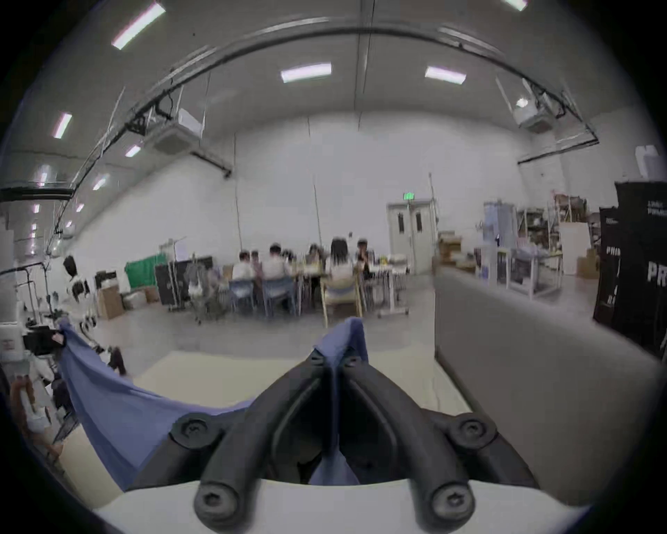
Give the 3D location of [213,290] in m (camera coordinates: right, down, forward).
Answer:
(-2.387, 0.457, 3.475)

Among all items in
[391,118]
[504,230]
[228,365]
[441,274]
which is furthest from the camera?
[504,230]

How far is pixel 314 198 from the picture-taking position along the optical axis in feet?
18.73

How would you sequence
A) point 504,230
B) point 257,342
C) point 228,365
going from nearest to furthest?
point 228,365
point 257,342
point 504,230

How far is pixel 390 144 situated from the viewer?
536.2 centimetres

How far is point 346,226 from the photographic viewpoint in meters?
5.80

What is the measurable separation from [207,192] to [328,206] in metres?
4.37

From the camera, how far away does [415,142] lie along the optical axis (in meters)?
5.30

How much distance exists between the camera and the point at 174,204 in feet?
19.14

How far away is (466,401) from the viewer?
613 mm

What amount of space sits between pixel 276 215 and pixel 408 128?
17.276 ft

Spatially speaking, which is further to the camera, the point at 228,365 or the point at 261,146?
the point at 261,146

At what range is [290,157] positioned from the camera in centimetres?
553.6

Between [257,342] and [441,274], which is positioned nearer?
[441,274]

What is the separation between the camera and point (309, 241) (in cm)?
589.3

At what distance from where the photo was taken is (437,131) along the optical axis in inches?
203.60

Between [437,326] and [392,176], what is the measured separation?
222.56 inches

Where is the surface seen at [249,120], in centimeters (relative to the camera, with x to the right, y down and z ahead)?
(-274.0, -477.6, 489.8)

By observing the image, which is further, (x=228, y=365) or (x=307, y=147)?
(x=307, y=147)

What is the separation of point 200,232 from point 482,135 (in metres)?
11.12

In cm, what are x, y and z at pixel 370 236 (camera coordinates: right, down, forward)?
(110.7, -91.7, 582.4)

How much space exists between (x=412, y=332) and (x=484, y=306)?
77.69 inches

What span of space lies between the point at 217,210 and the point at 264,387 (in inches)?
260.90
